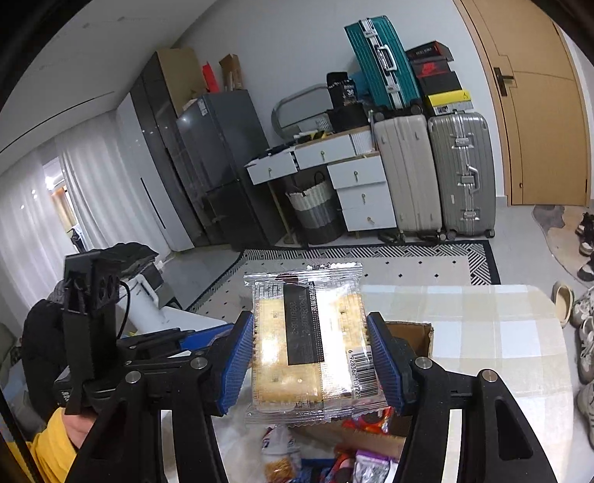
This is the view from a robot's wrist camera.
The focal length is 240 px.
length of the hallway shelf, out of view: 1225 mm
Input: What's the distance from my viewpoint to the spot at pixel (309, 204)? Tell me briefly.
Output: It's roughly 1.80 m from the lens.
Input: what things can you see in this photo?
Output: there's a gripper holding a packet of crackers, a table with an open box of snacks, suitcases, a white desk, a fridge, a rug, shoes, curtains and a wooden door.
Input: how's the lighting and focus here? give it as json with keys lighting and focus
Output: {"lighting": "bright indoor light", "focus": "mostly sharp"}
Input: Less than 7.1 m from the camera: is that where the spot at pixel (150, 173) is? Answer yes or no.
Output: yes
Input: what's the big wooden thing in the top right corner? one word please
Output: door
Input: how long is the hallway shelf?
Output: the hallway shelf is 1225 mm long.
